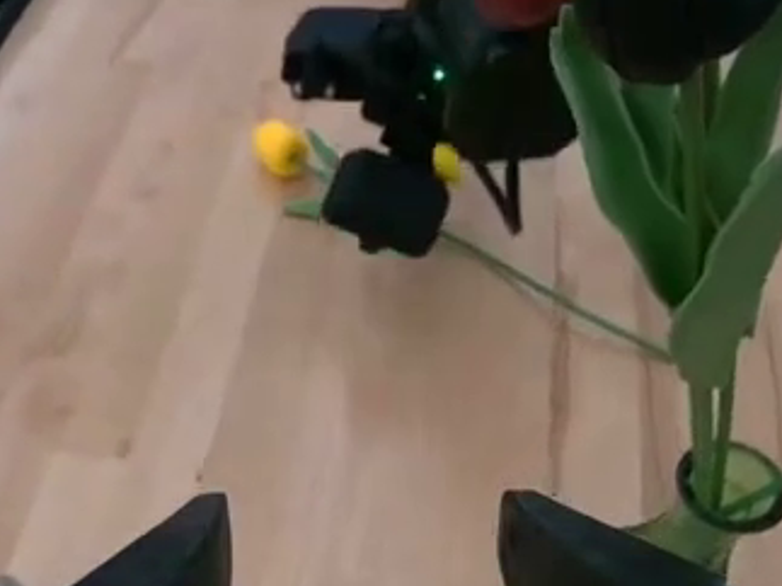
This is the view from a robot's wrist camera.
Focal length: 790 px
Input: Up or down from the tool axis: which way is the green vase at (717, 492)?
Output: down
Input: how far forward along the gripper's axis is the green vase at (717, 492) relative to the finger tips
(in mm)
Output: 146
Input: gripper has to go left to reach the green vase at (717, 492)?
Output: no
